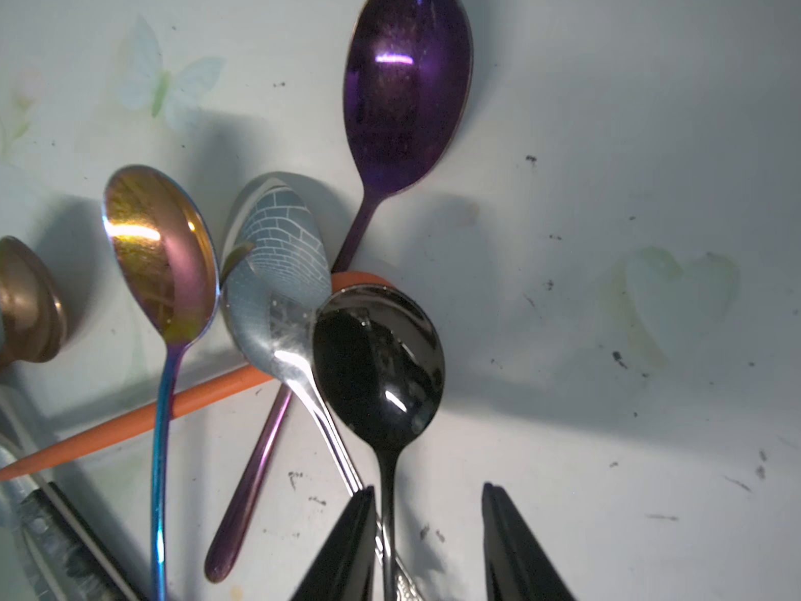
### What distance along the pointing axis separates the jaws from the rainbow spoon at (160,256)? Give it in millimeters. Just the number.
42

### does the gripper's pointing line pass within 51 mm of the deep purple spoon at (406,90)
no

### Should you shift left or right to be lined up with the copper spoon at (30,302)?
left

### how far is the glossy black spoon at (376,360) away from the gripper tips
Give it in millimeters. Just the number.
37

### how much do i slide the jaws over and up or down so they're lined up on the rainbow spoon at (160,256)
Give it in millimeters.
left 84 / up 50

### how much further does the gripper need to advance to be level with the deep purple spoon at (406,90)
Give it in millimeters. Just the number.
57

